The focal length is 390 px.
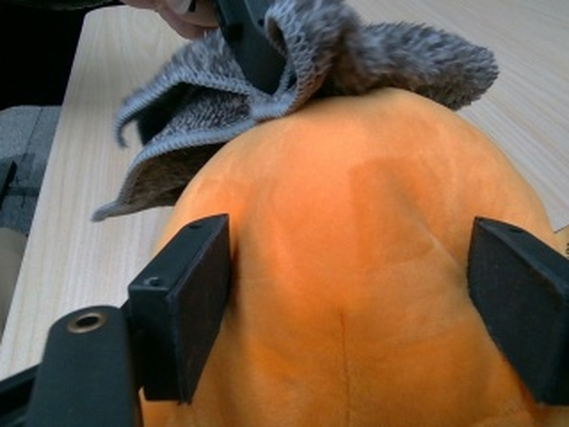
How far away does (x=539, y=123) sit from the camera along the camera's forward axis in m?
0.266

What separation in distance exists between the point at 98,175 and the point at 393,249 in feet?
0.713

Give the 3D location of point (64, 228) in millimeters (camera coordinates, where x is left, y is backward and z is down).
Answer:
(118, -217, 8)

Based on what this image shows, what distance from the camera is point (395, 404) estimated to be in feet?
0.257

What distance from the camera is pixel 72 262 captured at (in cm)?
20.0

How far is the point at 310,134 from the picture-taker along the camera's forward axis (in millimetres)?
98

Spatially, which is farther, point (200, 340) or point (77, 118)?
point (77, 118)

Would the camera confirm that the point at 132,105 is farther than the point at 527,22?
No

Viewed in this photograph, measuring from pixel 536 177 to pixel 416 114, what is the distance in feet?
0.581

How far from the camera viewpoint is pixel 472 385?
0.077 meters

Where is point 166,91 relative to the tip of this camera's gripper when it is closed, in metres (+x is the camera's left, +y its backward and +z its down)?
(0.061, -0.036, -0.052)

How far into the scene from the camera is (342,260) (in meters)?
0.083

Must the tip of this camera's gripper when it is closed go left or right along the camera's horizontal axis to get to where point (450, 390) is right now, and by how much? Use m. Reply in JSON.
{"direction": "right", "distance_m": 0.018}

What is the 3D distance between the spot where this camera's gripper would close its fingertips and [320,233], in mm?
28

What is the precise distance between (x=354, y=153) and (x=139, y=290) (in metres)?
0.054

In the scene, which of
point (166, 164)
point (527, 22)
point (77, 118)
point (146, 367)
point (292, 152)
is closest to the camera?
point (146, 367)

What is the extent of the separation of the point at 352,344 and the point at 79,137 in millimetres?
264

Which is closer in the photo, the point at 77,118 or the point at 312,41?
the point at 312,41

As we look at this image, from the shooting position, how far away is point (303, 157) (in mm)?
91

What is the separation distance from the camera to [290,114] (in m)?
0.117

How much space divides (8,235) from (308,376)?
322 millimetres

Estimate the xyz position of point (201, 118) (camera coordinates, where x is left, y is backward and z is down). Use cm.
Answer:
(2.9, -13.9, -3.4)

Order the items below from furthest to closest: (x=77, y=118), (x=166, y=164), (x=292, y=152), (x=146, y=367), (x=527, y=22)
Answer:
(x=527, y=22) > (x=77, y=118) > (x=166, y=164) > (x=292, y=152) > (x=146, y=367)

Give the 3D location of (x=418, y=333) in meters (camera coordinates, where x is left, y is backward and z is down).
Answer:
(-0.028, -0.079, 0.025)

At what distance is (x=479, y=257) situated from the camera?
0.083 meters

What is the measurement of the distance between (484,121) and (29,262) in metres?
0.295

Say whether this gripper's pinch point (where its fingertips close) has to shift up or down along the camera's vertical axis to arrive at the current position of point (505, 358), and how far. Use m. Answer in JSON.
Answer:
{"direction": "down", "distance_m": 0.023}
